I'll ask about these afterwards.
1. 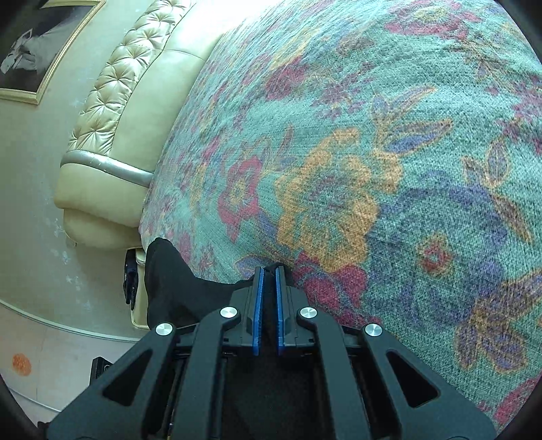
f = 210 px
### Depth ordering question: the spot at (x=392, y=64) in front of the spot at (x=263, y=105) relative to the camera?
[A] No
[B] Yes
B

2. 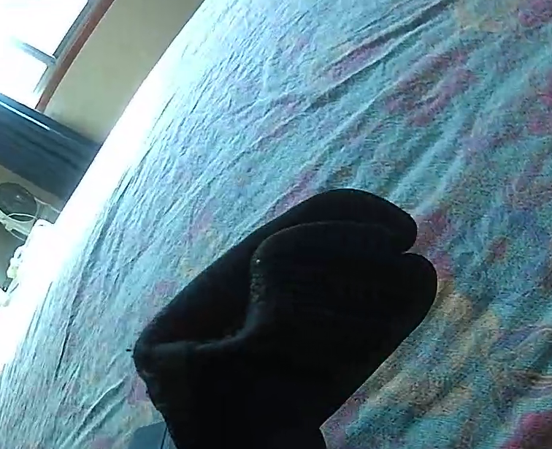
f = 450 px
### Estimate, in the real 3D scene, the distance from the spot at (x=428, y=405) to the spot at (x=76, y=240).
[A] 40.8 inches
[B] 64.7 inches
A

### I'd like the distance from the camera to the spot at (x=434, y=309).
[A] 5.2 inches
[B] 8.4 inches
B

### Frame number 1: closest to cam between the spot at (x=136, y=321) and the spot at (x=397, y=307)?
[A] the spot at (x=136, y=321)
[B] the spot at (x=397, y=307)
B

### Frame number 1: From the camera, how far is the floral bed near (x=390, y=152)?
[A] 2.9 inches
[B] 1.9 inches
A

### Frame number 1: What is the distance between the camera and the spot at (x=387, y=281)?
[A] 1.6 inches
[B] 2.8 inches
B

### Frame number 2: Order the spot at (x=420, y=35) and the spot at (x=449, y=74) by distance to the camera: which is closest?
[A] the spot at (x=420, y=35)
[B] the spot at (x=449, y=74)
B

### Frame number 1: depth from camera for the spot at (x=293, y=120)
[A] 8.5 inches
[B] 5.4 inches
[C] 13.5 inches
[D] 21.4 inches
B

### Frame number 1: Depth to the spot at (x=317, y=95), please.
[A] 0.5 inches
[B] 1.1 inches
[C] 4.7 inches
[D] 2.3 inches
C

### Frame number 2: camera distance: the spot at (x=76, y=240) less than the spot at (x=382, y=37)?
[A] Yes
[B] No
B

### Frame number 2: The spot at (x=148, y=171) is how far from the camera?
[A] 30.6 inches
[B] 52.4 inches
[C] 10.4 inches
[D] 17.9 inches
A

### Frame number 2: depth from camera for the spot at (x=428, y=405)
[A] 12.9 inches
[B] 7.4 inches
B

